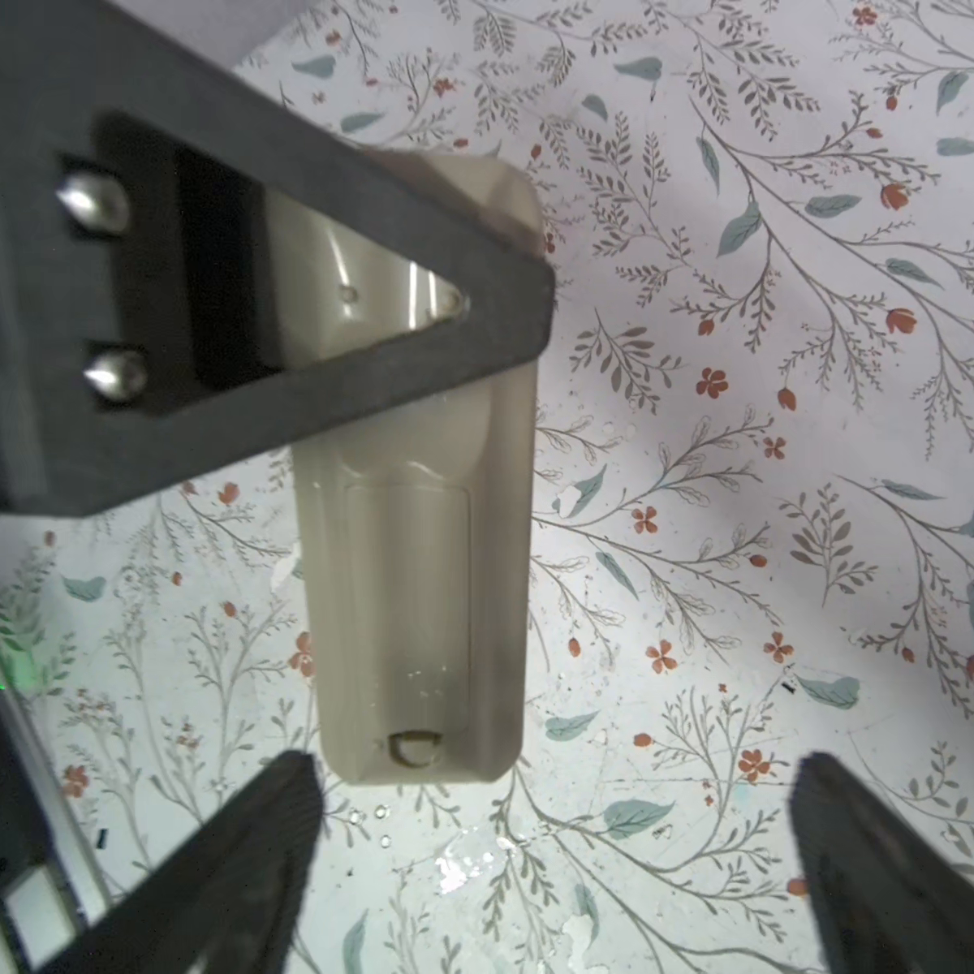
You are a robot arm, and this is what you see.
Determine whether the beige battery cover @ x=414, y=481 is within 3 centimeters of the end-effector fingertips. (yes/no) no
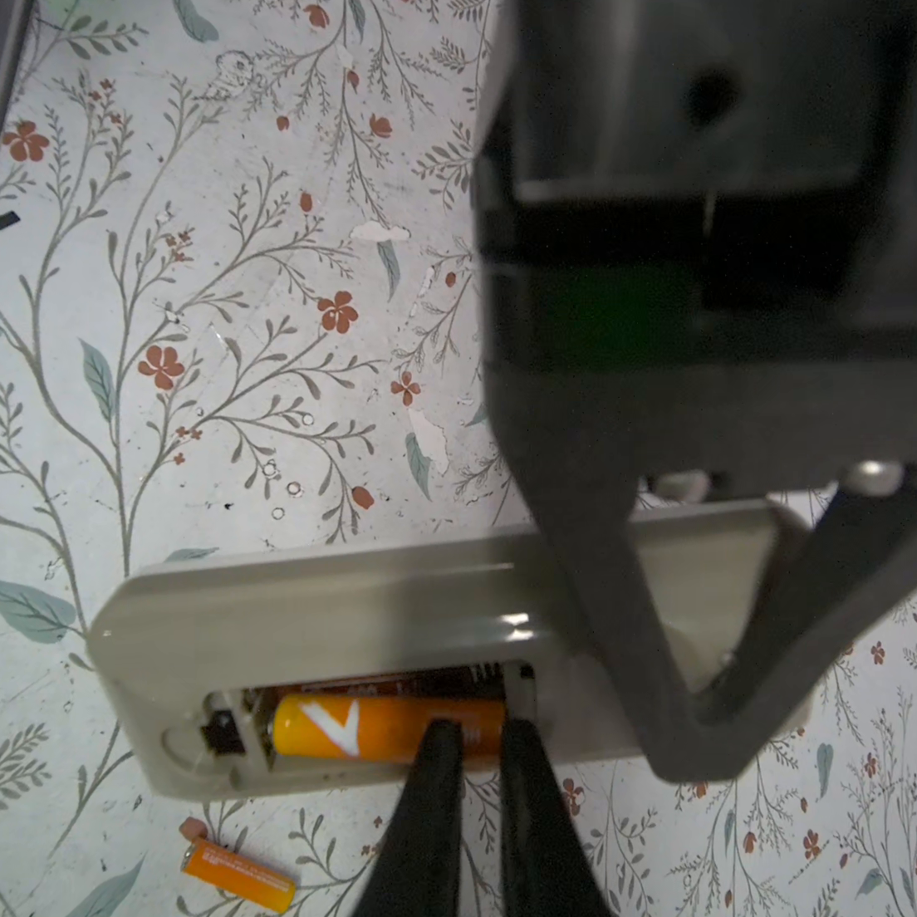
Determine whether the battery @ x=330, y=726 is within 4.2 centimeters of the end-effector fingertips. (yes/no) yes
